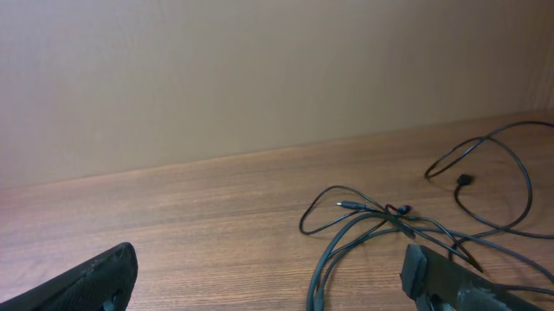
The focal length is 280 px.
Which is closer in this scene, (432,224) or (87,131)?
(432,224)

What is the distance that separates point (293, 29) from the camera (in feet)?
1.729

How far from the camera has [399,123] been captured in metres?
0.600

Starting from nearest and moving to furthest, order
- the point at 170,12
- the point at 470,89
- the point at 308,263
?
the point at 308,263
the point at 170,12
the point at 470,89

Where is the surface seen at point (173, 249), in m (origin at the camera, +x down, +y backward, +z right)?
(0.134, -0.394, -0.142)

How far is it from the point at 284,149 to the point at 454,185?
1.081 ft

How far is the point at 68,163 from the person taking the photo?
2.259 feet

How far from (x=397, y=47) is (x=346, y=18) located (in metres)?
0.114

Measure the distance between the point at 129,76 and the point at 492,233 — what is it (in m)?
0.663

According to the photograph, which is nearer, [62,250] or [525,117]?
[62,250]

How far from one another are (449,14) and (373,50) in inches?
5.59

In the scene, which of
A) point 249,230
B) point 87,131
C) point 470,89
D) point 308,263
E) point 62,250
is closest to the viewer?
point 308,263

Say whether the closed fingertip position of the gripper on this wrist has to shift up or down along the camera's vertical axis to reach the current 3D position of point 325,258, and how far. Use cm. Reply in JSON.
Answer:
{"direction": "down", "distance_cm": 8.6}

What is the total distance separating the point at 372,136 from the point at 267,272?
0.401 metres

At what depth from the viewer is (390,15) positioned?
0.507 m

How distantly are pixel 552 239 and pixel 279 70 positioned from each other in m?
0.469

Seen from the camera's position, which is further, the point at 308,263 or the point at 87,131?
the point at 87,131

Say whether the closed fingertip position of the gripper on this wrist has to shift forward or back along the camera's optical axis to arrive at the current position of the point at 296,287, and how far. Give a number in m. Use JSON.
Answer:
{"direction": "forward", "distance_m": 0.208}

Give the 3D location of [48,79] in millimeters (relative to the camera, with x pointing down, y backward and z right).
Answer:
(-162, -593, -483)

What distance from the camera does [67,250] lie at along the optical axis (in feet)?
1.426

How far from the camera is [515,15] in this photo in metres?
0.499

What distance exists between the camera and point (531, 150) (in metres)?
0.452

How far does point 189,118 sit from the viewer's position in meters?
0.619

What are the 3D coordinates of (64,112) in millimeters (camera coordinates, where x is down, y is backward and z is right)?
(-95, -627, -473)

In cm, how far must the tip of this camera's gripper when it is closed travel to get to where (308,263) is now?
25.5

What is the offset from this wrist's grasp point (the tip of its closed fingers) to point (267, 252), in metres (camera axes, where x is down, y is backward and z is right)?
(0.090, -0.262, -0.009)

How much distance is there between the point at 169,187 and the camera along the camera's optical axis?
1.855 ft
